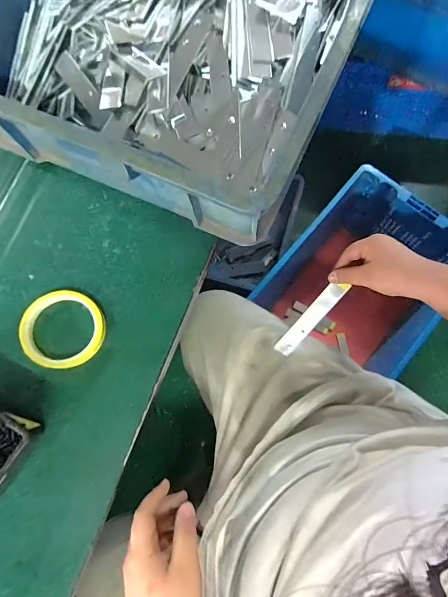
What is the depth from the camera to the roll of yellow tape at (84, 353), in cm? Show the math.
Opposite edges: (17, 329), (106, 329)
Real size across the line of sight ≈ 10.7 cm
Size in the image = 106 - 17 = 89 px
Focal length ≈ 360 px
Depth = focal length * real size / size in the image = 360 * 10.7 / 89 = 43.3 cm
